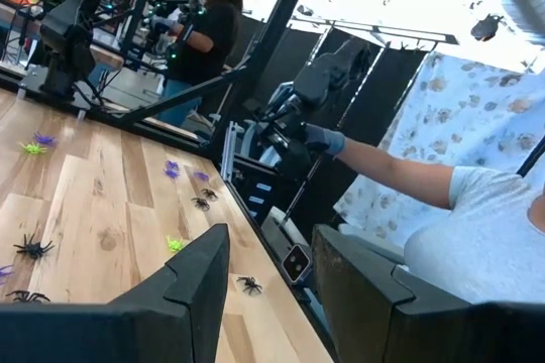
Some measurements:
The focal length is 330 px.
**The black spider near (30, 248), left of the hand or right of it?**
left

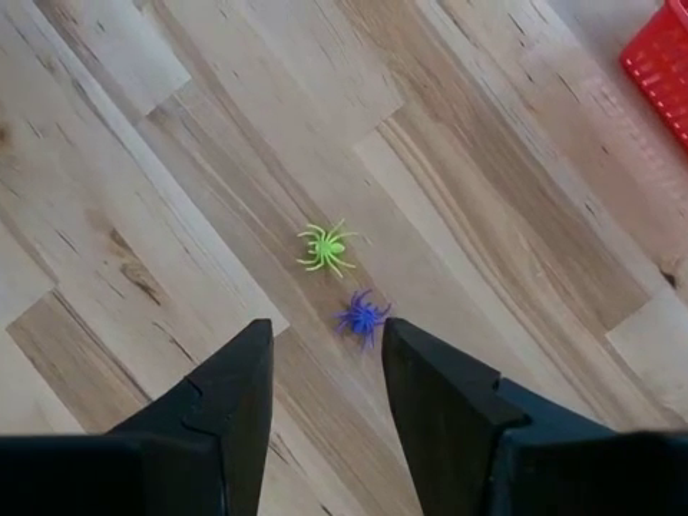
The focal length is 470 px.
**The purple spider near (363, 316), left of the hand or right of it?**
right

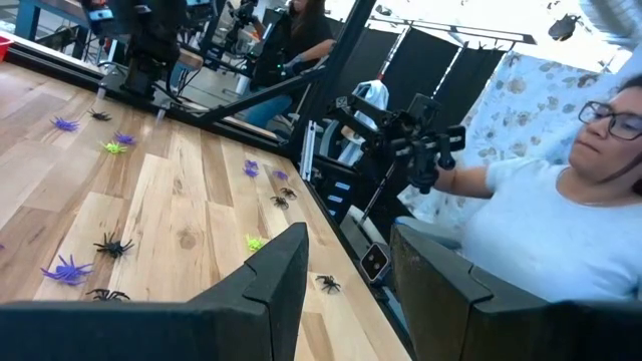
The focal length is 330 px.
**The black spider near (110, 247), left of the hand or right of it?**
left

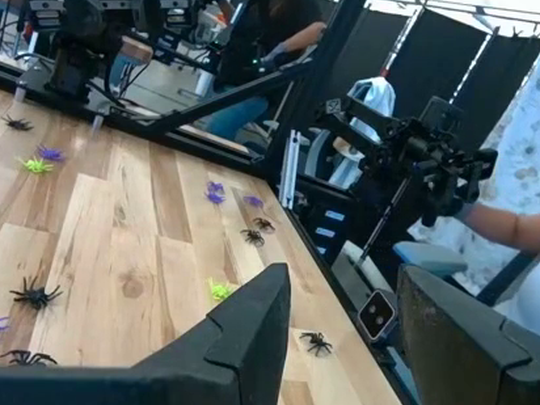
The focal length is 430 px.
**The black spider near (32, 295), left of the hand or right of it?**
left

